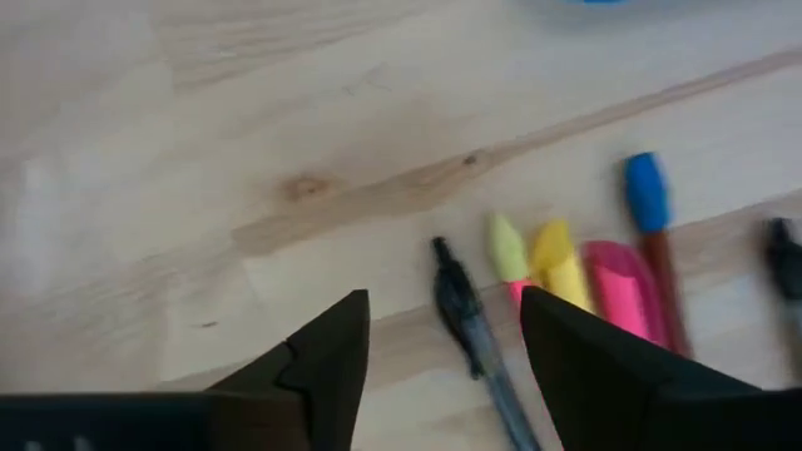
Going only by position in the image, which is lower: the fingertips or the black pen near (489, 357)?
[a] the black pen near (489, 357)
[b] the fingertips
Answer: a
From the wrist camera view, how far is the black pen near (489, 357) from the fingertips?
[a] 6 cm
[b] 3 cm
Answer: a
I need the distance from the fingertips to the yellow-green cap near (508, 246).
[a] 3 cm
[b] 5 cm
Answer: b
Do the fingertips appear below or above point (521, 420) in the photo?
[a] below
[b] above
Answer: b
